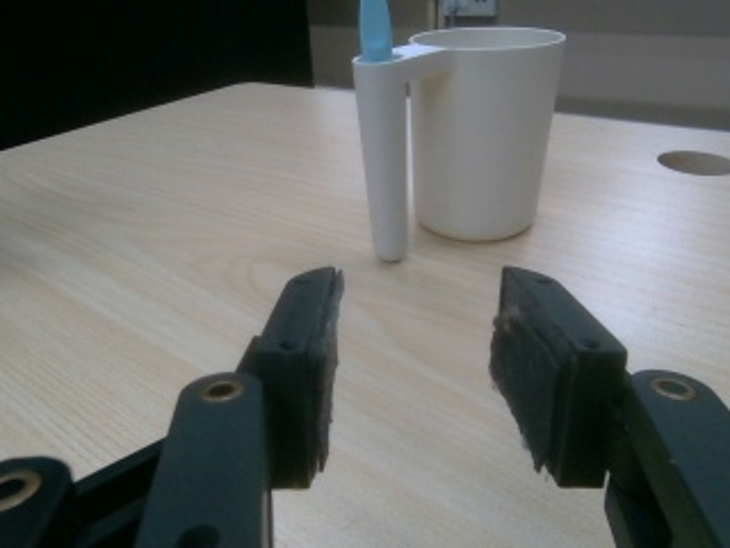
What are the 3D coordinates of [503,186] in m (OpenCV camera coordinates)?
(0.070, -0.044, 0.249)

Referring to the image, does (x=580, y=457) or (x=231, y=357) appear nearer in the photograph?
(x=580, y=457)

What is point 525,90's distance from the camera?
0.22 m

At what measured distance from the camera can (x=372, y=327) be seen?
214 mm

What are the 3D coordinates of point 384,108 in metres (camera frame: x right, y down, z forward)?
(0.008, -0.069, 0.208)

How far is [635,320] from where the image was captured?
207 millimetres

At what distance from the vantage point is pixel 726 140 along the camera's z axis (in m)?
0.38

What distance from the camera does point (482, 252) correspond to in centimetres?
26.2

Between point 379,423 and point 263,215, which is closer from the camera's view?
point 379,423

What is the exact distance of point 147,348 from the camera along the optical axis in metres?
0.21

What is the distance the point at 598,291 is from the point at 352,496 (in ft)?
0.48

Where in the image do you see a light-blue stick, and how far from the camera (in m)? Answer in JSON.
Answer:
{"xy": [375, 28], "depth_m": 0.197}

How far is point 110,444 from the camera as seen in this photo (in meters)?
0.17

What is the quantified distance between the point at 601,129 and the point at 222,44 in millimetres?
844

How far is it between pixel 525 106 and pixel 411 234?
91mm

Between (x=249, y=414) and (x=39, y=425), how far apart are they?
6.33 inches

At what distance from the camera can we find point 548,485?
14.7 centimetres

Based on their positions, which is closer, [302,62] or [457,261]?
[457,261]
